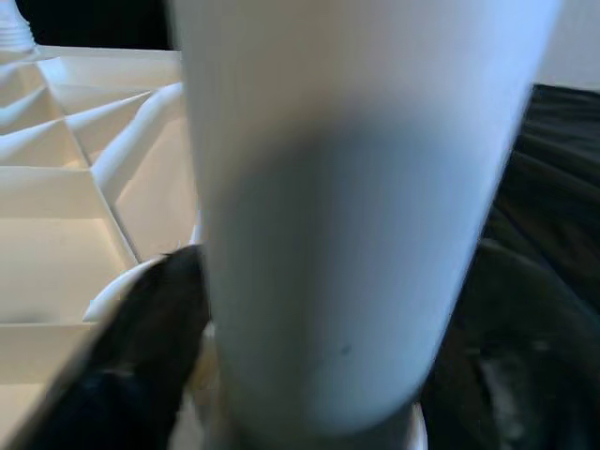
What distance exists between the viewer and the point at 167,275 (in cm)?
7.4

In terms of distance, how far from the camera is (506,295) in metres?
0.06

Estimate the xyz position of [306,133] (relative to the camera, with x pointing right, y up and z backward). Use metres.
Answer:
(0.001, 0.010, -0.045)

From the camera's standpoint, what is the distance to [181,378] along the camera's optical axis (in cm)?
6.6

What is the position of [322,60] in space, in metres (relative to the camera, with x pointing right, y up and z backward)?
(0.002, 0.017, -0.040)

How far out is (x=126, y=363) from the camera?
0.198 feet

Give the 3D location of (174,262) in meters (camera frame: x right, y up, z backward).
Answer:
(-0.025, -0.008, -0.077)

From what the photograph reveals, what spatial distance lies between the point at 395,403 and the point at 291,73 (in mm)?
51

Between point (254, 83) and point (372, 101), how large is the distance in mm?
14

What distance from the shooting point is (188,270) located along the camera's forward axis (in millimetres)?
77

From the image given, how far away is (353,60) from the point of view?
0.04m

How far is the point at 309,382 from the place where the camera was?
0.184 ft

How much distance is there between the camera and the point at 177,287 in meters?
0.07

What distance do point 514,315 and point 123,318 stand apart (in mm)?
64

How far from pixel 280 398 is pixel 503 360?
0.04m

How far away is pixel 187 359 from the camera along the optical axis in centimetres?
6.8

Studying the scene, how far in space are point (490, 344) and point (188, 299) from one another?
0.05 m

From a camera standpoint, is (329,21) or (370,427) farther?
(370,427)
